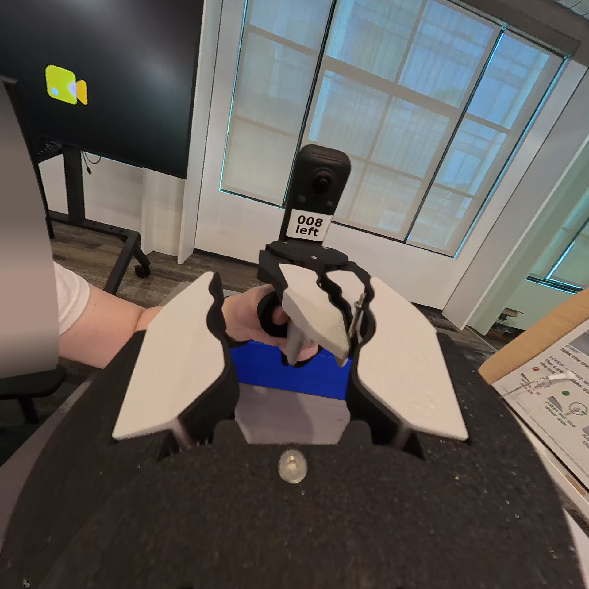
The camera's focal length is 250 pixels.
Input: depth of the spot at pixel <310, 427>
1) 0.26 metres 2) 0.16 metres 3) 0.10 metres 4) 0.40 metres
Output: 4) 0.40 metres
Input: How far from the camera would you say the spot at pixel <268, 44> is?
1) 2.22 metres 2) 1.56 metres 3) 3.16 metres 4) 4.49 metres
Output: 1) 2.22 metres
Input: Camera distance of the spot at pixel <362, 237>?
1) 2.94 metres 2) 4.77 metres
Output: 1) 2.94 metres
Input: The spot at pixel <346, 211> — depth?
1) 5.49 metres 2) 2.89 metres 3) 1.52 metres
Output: 2) 2.89 metres
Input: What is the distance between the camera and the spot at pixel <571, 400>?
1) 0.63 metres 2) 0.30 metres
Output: 2) 0.30 metres
